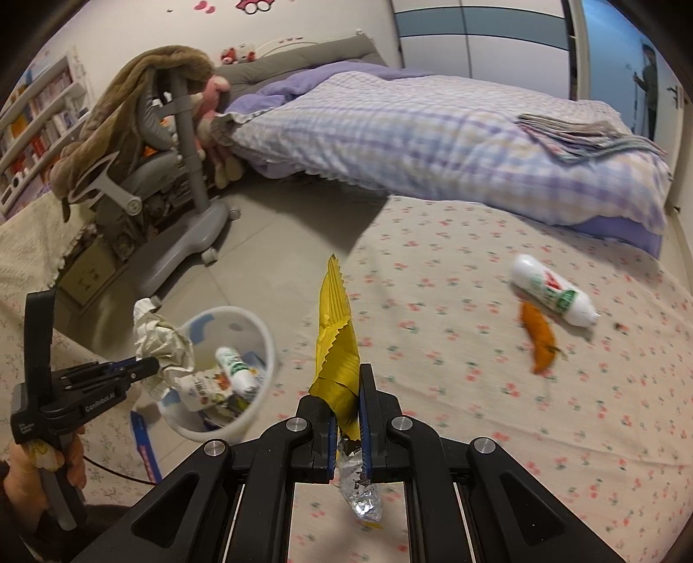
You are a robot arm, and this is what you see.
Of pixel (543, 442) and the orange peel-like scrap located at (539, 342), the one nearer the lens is pixel (543, 442).
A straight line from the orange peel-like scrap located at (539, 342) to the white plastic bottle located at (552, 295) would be 5.6 centimetres long.
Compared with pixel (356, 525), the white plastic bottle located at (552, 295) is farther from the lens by 6.1 centimetres.
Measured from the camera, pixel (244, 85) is 110.2 centimetres away.
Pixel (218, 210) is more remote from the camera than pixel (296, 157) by 27.2 centimetres.
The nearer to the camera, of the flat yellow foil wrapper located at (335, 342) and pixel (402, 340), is the flat yellow foil wrapper located at (335, 342).
